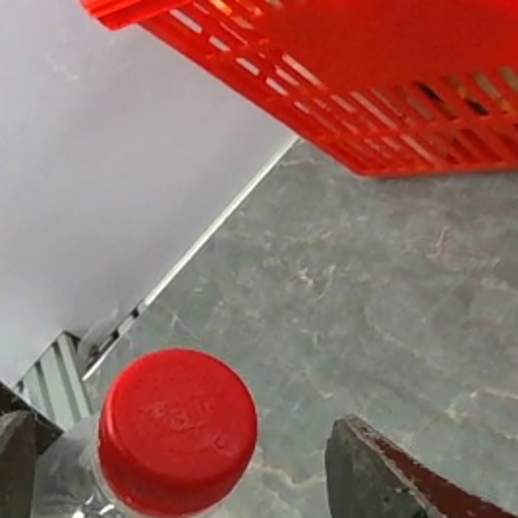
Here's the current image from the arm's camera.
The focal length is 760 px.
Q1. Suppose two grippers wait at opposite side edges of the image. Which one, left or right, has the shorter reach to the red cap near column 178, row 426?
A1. Left.

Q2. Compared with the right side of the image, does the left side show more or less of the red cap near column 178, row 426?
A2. More.

